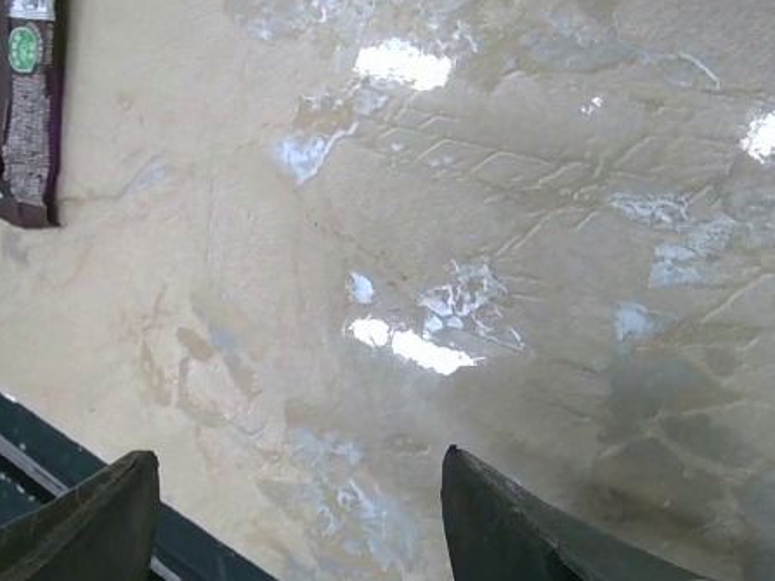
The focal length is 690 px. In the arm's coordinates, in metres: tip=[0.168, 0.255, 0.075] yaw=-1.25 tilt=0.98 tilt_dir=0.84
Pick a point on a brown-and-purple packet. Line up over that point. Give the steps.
Brown-and-purple packet: pixel (14, 35)
Going straight down, the gripper lands at: (429, 430)
Error right in the image: about -0.168 m
Error up in the image: about 0.147 m
Image right, in the arm's axes = (cos(yaw), sin(yaw)) = (cos(-1.25), sin(-1.25)) = (0.315, -0.949)
Image up, in the arm's axes = (-sin(yaw), cos(yaw)) = (0.949, 0.315)
Move = error right * image right + error up * image up = -0.168 * (0.315, -0.949) + 0.147 * (0.949, 0.315) = (0.087, 0.206) m
Target = tip + move = (0.168, 0.255) + (0.087, 0.206) = (0.255, 0.461) m
Distance to move = sqrt(0.087^2 + 0.206^2) = 0.224 m
Already lined up (within 0.02 m)? 0.224 >= 0.02, so no
